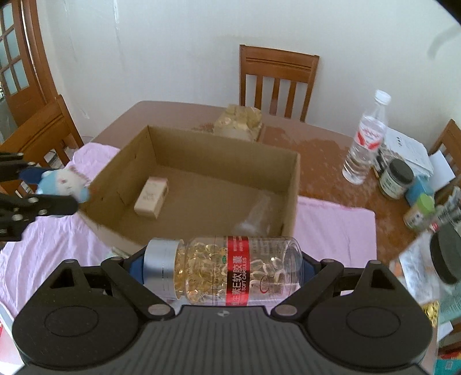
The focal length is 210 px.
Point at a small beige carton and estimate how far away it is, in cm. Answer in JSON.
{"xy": [152, 201], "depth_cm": 36.1}
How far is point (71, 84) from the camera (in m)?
1.276
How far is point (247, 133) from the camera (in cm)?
45.2
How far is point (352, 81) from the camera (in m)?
0.808
